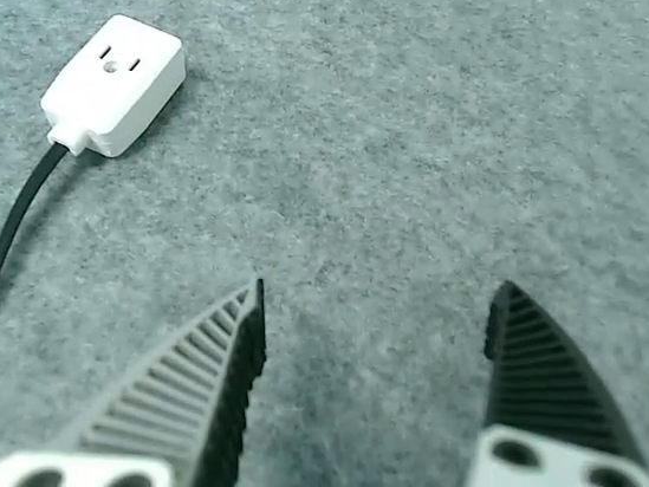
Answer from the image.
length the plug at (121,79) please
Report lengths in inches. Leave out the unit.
2.1
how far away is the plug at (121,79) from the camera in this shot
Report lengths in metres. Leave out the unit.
0.182
